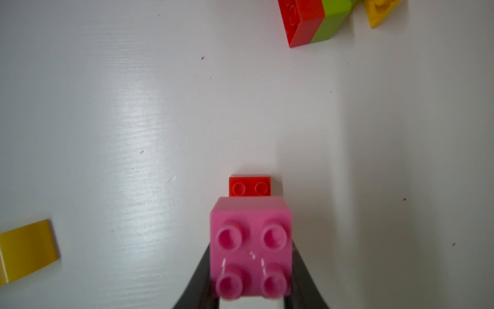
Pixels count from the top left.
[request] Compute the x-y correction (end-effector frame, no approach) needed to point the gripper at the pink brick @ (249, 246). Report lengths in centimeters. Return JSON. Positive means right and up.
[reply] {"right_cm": 0.0, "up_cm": 2.1}
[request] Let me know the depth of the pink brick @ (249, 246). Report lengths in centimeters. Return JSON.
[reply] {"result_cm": 7.4}
